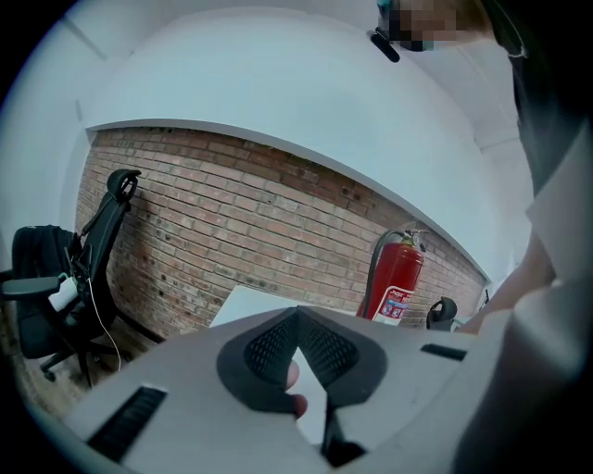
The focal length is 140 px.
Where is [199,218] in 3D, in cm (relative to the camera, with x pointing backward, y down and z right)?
(-60.8, -9.8, -46.6)

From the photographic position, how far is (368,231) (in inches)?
28.66

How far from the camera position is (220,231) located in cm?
62.9

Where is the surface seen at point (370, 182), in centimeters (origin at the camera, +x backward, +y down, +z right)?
(-59.7, -26.4, 36.2)

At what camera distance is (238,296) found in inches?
22.00

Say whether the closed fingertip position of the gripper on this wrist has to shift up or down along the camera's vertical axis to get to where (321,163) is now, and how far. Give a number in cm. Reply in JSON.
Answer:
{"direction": "up", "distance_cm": 39.7}

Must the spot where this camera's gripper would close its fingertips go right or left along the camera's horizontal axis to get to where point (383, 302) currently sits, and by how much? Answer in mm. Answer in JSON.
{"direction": "right", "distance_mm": 223}

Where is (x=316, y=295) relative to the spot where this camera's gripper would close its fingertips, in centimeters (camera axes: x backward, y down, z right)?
(-61.1, 26.2, 11.1)

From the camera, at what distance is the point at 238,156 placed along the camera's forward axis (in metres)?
0.606

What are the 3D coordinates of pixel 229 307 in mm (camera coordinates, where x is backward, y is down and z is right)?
(-463, 262, -243)

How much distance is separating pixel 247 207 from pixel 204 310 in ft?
2.033

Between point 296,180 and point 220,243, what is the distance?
48.2cm

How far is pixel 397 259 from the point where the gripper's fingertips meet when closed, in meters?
0.333

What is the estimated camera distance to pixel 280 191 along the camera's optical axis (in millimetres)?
650

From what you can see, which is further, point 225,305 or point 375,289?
point 225,305

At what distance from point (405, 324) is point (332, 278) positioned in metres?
0.860

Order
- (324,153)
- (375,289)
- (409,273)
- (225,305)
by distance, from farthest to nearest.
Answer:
(324,153)
(225,305)
(375,289)
(409,273)

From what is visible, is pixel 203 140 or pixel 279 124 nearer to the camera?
pixel 279 124

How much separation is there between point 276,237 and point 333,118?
62.1cm

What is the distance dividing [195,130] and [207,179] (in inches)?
12.33

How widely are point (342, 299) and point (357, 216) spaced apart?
0.479 meters

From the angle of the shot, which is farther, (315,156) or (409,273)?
(315,156)

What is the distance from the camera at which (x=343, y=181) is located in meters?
0.682

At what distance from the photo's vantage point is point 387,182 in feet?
1.851

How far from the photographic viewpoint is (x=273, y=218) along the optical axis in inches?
25.91

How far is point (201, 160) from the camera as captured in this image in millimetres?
581

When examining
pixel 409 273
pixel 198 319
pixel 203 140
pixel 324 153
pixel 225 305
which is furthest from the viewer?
pixel 198 319
